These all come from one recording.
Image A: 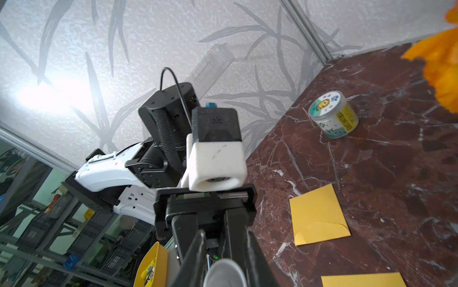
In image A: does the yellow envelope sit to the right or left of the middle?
Right.

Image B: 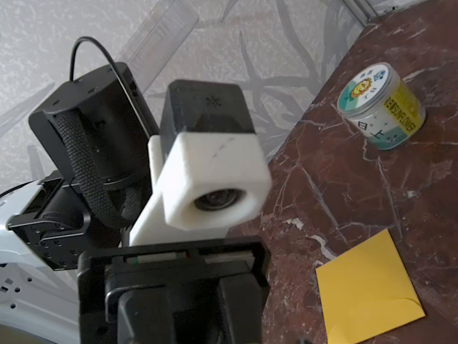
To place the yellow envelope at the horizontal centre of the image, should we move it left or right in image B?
Left.

